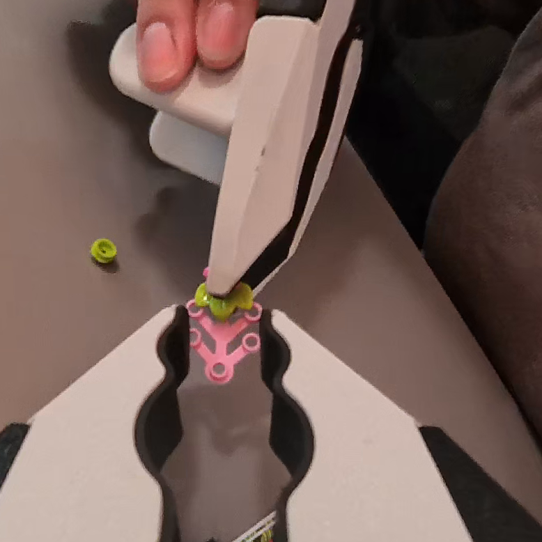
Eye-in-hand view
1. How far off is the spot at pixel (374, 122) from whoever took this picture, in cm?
50.1 centimetres
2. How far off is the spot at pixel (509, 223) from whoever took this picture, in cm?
28.3 centimetres
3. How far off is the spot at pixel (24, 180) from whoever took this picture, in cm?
17.6 centimetres
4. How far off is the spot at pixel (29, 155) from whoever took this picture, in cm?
18.3 centimetres
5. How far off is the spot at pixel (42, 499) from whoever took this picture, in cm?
7.3 centimetres
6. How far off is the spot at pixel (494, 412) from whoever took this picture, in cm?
26.0 centimetres
